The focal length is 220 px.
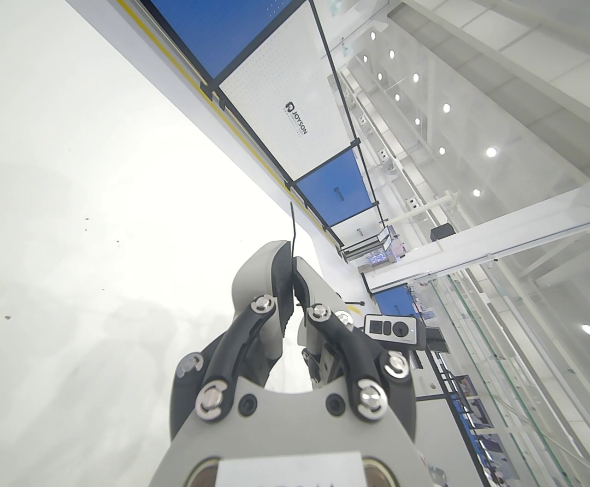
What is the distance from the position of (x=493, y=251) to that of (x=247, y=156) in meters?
3.348

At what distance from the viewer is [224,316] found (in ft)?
0.917

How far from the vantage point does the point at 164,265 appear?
0.766ft

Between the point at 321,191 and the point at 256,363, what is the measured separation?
290.2 centimetres

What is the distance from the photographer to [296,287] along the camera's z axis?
0.389 ft

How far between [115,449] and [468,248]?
389.0 cm

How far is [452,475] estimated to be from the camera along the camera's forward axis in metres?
0.757

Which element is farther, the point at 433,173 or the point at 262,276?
the point at 433,173

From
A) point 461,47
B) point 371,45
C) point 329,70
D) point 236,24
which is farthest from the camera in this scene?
point 371,45

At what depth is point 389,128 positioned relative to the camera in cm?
491.3

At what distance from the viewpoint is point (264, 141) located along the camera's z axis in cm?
227.6

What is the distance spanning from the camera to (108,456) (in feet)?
0.449

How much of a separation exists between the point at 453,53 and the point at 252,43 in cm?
397.4

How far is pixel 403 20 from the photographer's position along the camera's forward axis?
4.143m

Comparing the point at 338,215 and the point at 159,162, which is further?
the point at 338,215

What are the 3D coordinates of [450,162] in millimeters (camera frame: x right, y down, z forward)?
(3145, -1893, 4091)

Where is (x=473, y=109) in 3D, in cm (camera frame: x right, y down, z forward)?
(298.0, -244.9, 334.7)

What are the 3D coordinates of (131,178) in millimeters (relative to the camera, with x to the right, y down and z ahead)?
(-188, -92, 239)

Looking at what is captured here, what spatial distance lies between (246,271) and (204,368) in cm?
4.7

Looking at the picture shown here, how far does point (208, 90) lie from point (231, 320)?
2.340 metres

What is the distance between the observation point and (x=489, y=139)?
3.257m

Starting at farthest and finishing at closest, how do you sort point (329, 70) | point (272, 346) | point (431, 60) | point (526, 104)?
point (431, 60)
point (526, 104)
point (329, 70)
point (272, 346)

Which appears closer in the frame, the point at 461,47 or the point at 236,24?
the point at 236,24
